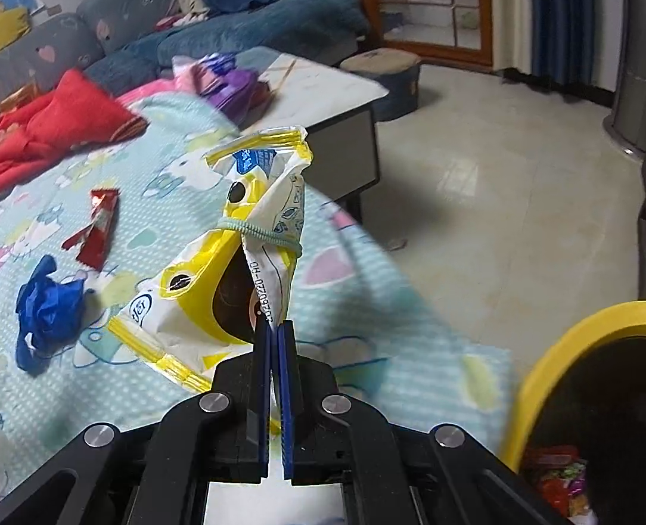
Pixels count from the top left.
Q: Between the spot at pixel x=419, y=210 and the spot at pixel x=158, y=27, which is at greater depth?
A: the spot at pixel x=158, y=27
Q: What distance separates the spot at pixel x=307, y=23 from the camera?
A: 151.5 cm
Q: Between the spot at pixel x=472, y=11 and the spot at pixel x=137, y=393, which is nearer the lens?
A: the spot at pixel x=137, y=393
